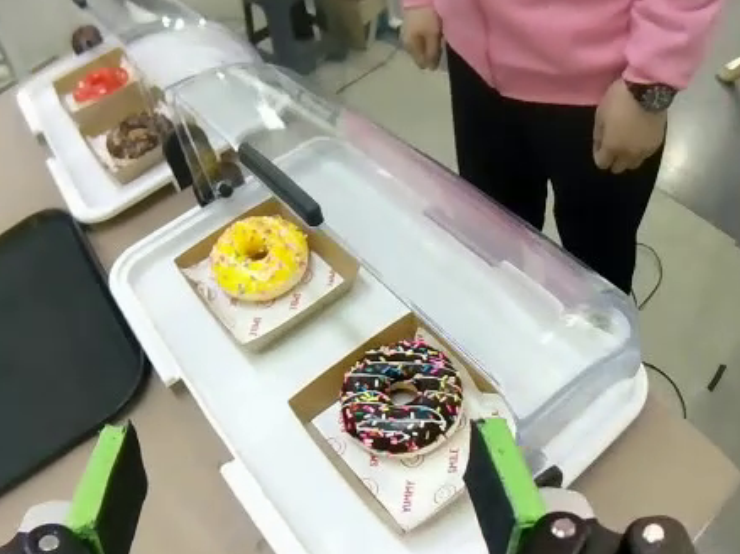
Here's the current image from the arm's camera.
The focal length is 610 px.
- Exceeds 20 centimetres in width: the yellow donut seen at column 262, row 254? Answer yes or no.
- No
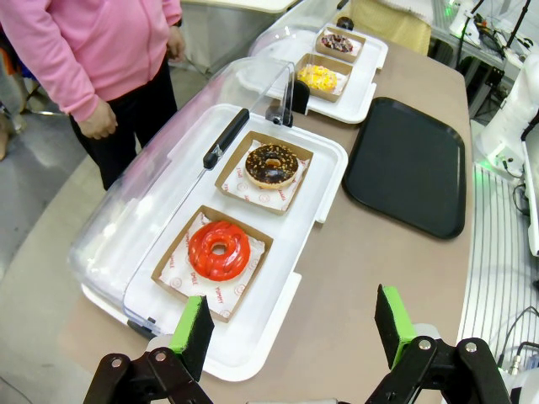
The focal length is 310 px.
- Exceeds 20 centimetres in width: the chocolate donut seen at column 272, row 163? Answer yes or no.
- No
